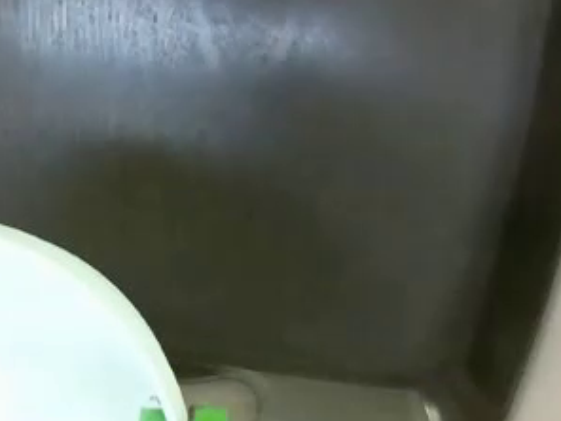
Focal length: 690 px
(1) Now determine: the spot at <520, 105> or the spot at <86, 342>, which is farther from the camera?
Solution: Out of the spot at <520, 105> and the spot at <86, 342>, the one further from the camera is the spot at <520, 105>.
(2) How far are the spot at <554, 109> and the spot at <306, 416> from each other?
Solution: The vector from the spot at <554, 109> to the spot at <306, 416> has a length of 15.4 centimetres.
(3) I need the actual distance from the spot at <520, 105> to the spot at <78, 321>, not the on-screen one.
Solution: A straight line from the spot at <520, 105> to the spot at <78, 321> would be 18.6 centimetres long.
(4) What depth does the camera see the spot at <205, 110> at?
Solution: Seen from the camera, the spot at <205, 110> lies at a depth of 24.5 centimetres.
(5) Does the camera see the spot at <78, 321> from a shorter distance than the spot at <554, 109>?
Solution: Yes
(6) Work out how far the spot at <306, 416> is from the camera's viewpoint.
Solution: The spot at <306, 416> lies at roughly 27.0 centimetres from the camera.
(7) Report the depth value at the spot at <359, 93>.
Solution: The spot at <359, 93> is at a depth of 24.5 centimetres.
